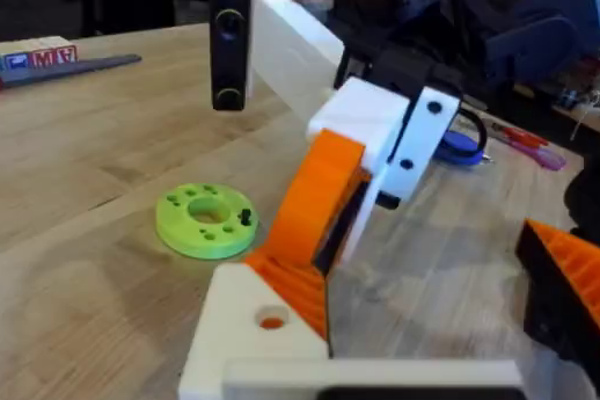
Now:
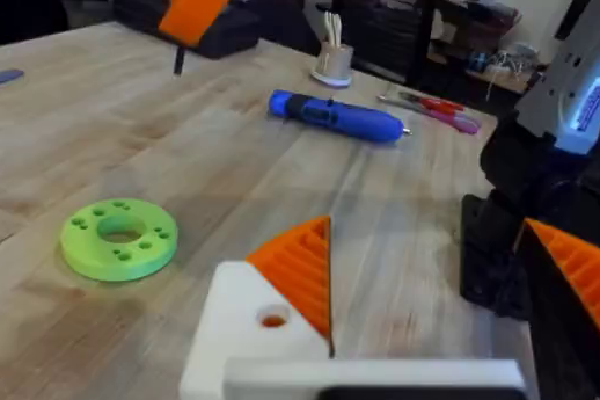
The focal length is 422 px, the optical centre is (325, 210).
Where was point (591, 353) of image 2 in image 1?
on the gripper
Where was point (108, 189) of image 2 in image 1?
[200, 171]
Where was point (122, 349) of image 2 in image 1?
[196, 315]
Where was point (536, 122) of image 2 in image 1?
out of view
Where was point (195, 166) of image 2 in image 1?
[278, 162]
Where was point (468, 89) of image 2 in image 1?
[554, 125]
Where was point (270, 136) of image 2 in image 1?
hidden
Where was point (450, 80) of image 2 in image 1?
[534, 114]
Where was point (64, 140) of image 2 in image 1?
[168, 122]
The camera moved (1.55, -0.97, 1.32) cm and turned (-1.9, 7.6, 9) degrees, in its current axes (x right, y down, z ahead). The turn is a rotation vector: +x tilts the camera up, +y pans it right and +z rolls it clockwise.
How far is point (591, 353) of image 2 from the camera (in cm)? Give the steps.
In image 1: it moves with the camera, so can't triangulate
Estimated depth ≈ 11.2 cm
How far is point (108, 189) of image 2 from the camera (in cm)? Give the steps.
In image 1: (200, 171)
Lens distortion: small
Corrected for the turn = (200, 171) rotated by (1.9, -7.6, -9) degrees = (130, 180)
Disparity in x = 130 - 108 = 22 px
Pixels from centre = 130 - 325 = -195 px
Depth = (focal length × move right - pixels from centre × move ahead) / disparity = (422 × 1.55 - (-195) × 1.32) / 22 = (654.1 - (-257.4)) / 22 = 911.5 / 22 = 41.4 cm
